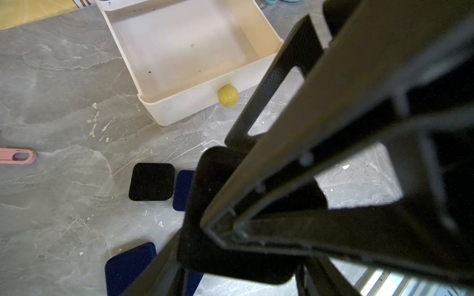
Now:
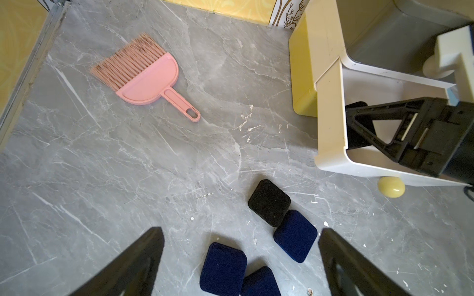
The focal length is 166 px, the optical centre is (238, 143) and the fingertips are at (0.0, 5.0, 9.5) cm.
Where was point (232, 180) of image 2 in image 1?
[108, 188]
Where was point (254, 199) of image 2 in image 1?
[131, 191]
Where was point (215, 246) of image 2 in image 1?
[111, 261]
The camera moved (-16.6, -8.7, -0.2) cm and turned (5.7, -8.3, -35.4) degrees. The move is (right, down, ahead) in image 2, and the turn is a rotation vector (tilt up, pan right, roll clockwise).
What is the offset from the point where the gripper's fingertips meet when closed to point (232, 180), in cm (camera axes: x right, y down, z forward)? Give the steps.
Match in image 1: (108, 188)
Lens distortion: small
Without the rotation = (108, 188) rotated by (-5.7, 8.3, 35.4) degrees = (135, 129)
Disparity in x = 135 − 232 = -97 px
Pixels from centre = 135 − 238 = -103 px
Depth = (focal length × move right − pixels from centre × move ahead) / disparity = (166 × (-16.6) − (-103) × (-0.2)) / (-97) = (-2755.6 − 20.6) / (-97) = -2776.2 / (-97) = 28.6 cm
Right of the camera ≈ -1.1 cm
Down from the camera ≈ 6.0 cm
From the fingertips = (right, down, depth) − fingertips = (-1.1, 6.0, 28.6) − (0.0, 5.0, 9.5) = (-1.1, 1.0, 19.1) cm
If I closed now, would that point be between the fingertips? no
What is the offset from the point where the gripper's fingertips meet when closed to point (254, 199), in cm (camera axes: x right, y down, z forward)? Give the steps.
Match in image 1: (131, 191)
Lens distortion: small
Without the rotation = (131, 191) rotated by (-5.7, 8.3, 35.4) degrees = (148, 144)
Disparity in x = 148 − 254 = -106 px
Pixels from centre = 148 − 238 = -90 px
Depth = (focal length × move right − pixels from centre × move ahead) / disparity = (166 × (-16.6) − (-90) × (-0.2)) / (-106) = (-2755.6 − 18) / (-106) = -2773.6 / (-106) = 26.2 cm
Right of the camera ≈ 2.6 cm
Down from the camera ≈ 8.4 cm
From the fingertips = (right, down, depth) − fingertips = (2.6, 8.4, 26.2) − (0.0, 5.0, 9.5) = (2.6, 3.4, 16.7) cm
If I closed now, would that point be between the fingertips? no
